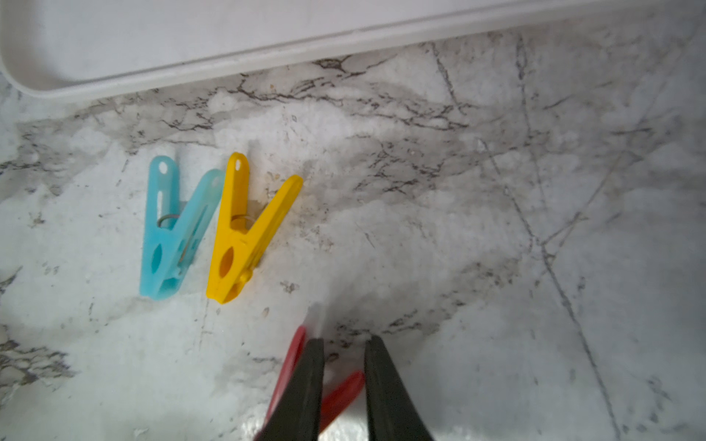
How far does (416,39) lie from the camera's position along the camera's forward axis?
0.324 feet

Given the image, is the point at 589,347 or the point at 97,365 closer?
the point at 589,347

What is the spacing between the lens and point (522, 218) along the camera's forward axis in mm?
92

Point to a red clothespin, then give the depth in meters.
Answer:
[340,392], 0.095 meters

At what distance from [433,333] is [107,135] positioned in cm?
17.1

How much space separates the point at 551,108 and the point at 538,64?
17 millimetres

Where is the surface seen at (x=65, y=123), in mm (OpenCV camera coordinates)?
(-141, -43, 124)

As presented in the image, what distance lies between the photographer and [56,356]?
4.59 inches

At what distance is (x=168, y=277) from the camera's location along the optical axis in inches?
3.98

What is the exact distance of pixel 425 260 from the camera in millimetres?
96

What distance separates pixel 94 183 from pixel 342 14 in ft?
0.453

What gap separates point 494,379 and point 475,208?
59mm

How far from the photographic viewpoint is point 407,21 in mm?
101

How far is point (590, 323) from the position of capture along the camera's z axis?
87 mm

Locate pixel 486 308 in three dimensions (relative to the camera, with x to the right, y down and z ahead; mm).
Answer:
(53, 33, 92)

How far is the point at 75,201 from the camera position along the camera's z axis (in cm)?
12.1

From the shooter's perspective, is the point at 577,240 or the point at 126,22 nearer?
the point at 577,240
